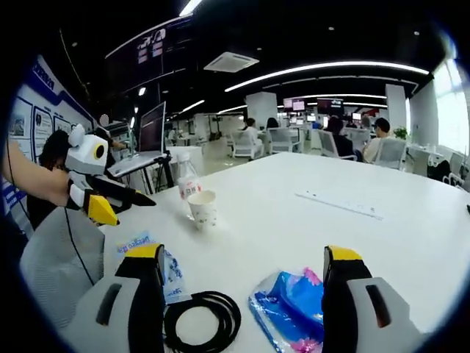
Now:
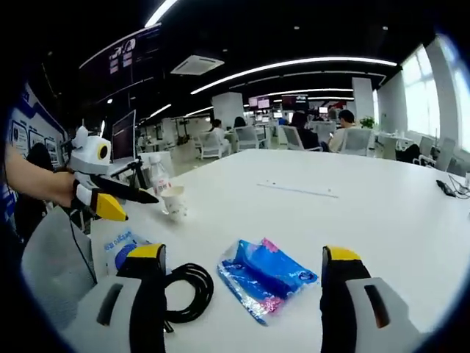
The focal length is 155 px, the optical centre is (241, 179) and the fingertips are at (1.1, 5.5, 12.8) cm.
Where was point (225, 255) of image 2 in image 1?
[260, 286]
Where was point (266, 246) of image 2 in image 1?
[309, 278]
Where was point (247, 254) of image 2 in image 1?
[287, 289]
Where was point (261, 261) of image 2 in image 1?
[301, 297]
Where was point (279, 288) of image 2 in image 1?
[318, 331]
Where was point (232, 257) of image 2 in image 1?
[268, 290]
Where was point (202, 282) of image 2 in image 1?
[227, 312]
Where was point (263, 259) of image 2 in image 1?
[303, 295]
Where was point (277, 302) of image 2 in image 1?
[312, 345]
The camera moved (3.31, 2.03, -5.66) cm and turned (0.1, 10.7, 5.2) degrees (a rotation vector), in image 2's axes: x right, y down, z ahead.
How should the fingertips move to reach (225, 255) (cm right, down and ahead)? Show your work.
In image 1: (260, 286)
Lens distortion: too large to triangulate
Estimated depth ≈ 24.5 cm
Right of the camera ≈ -2.8 cm
Down from the camera ≈ 13.2 cm
Offset = (right, down, depth) - fingertips = (-2.8, 13.2, 24.5) - (1.1, 5.5, 12.8) = (-3.9, 7.7, 11.7) cm
Would the fingertips close on that exact spot? no
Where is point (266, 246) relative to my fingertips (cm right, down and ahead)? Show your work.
In image 1: (309, 278)
Lens distortion: too large to triangulate
Estimated depth ≈ 24.9 cm
Right of the camera ≈ 4.4 cm
Down from the camera ≈ 11.7 cm
Offset = (right, down, depth) - fingertips = (4.4, 11.7, 24.9) - (1.1, 5.5, 12.8) = (3.3, 6.2, 12.1) cm
Would the fingertips close on that exact spot? no
